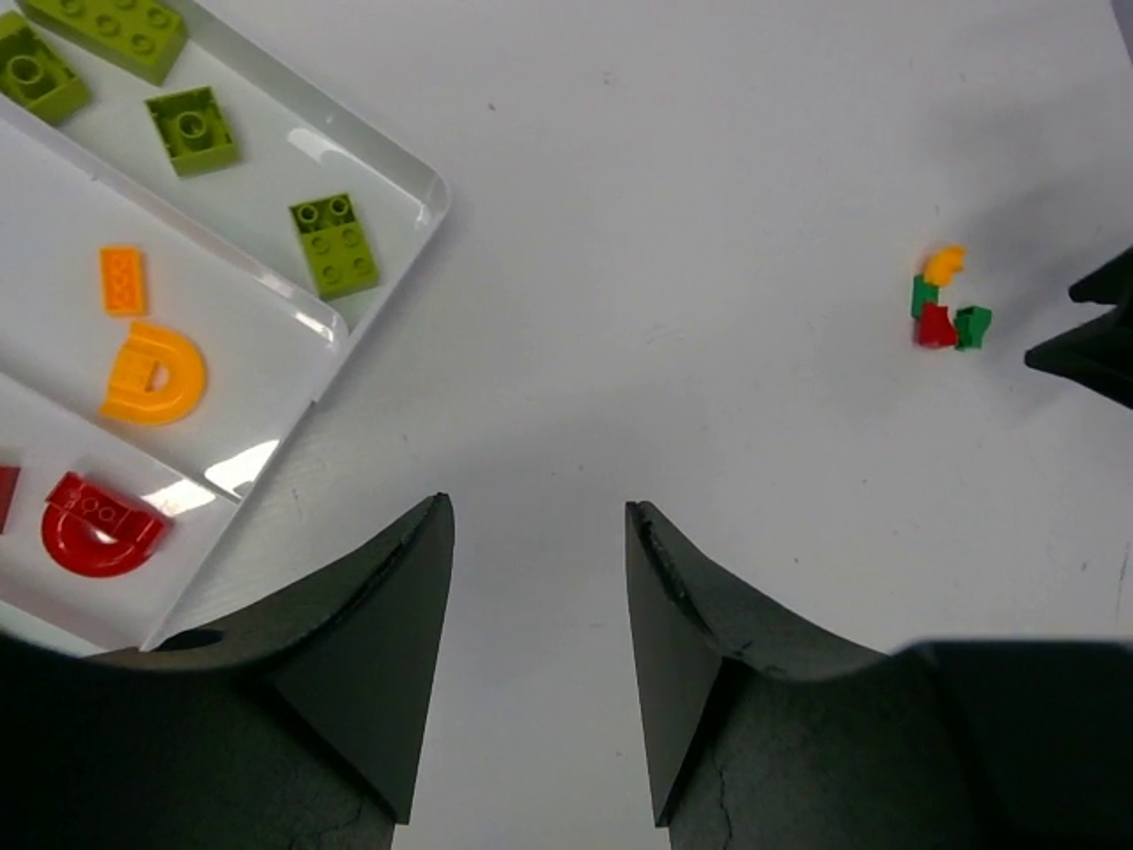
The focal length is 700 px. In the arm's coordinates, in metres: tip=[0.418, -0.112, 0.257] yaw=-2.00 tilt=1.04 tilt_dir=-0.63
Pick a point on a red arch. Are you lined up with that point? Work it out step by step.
Red arch: at (100, 525)
Going straight down, the gripper lands at: (415, 514)
Error right in the picture ≈ -0.145 m
Error up in the picture ≈ -0.007 m
Picture right, in the arm's axes = (cos(yaw), sin(yaw)) = (cos(-2.00), sin(-2.00)) = (-0.416, -0.909)
Picture up, in the arm's axes = (-sin(yaw), cos(yaw)) = (0.909, -0.416)
Move = error right × picture right + error up × picture up = -0.145 × (-0.416, -0.909) + (-0.007) × (0.909, -0.416) = (0.054, 0.135) m
New position = tip + move = (0.418, -0.112) + (0.054, 0.135) = (0.472, 0.023) m
Distance to move = √(0.054² + 0.135²) = 0.145 m
Lined up (within 0.02 m)? 0.145 ≥ 0.02, so no
